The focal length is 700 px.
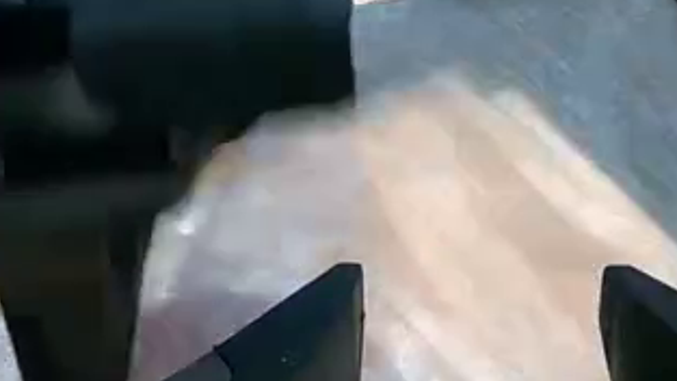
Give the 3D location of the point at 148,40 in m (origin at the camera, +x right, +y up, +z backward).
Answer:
(-0.029, 0.023, -0.110)

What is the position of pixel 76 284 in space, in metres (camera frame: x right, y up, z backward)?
(-0.043, -0.015, -0.122)

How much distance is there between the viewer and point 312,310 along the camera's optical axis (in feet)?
0.286

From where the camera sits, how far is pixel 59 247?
0.389 feet

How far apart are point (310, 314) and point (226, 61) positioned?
43mm

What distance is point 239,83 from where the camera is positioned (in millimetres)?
109

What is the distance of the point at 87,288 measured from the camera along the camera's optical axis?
122mm

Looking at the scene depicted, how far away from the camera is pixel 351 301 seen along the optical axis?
0.092m

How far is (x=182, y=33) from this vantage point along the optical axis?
10.9 cm

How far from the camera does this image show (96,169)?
0.117 m

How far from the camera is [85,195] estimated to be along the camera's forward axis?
0.117 meters
